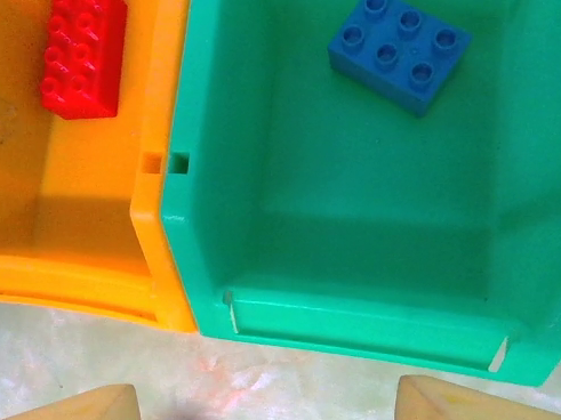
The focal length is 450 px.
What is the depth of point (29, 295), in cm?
19.4
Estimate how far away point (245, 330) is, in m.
0.166
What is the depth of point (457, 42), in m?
0.171
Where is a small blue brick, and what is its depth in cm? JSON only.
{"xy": [390, 46], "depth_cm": 17.9}
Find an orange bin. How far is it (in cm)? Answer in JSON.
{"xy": [27, 206], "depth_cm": 23.2}
